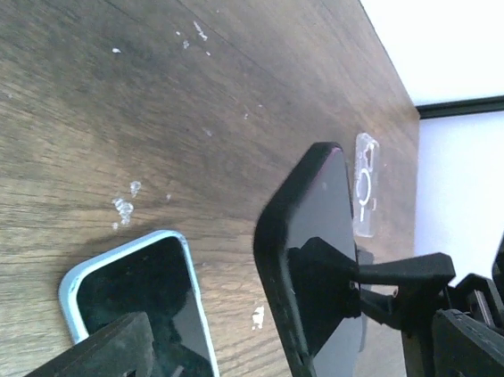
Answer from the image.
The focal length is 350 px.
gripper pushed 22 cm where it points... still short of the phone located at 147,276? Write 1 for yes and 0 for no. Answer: 0
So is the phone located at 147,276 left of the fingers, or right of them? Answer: Left.
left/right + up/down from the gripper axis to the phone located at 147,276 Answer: 8.2 cm to the left / 5.1 cm down.
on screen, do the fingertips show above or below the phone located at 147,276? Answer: Below.
